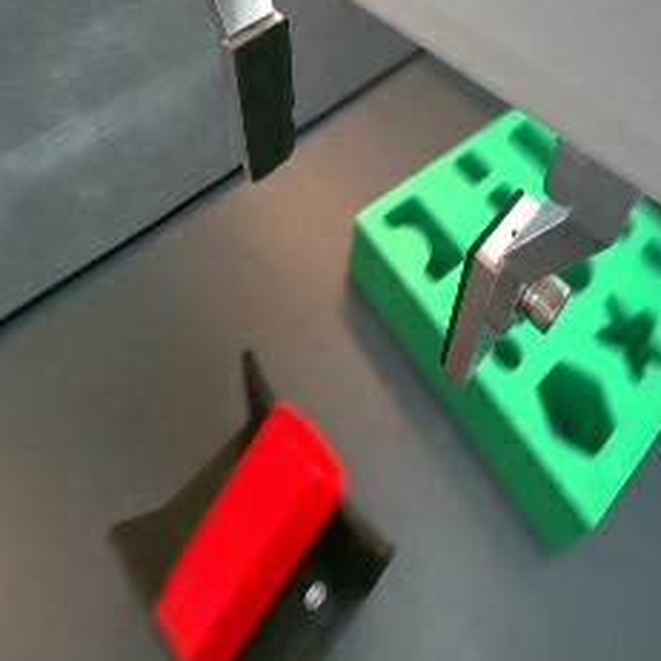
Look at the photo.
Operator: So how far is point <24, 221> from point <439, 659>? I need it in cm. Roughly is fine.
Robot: 37
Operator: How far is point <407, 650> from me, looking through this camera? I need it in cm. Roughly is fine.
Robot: 27
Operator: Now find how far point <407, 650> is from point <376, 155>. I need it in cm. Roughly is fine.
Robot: 34
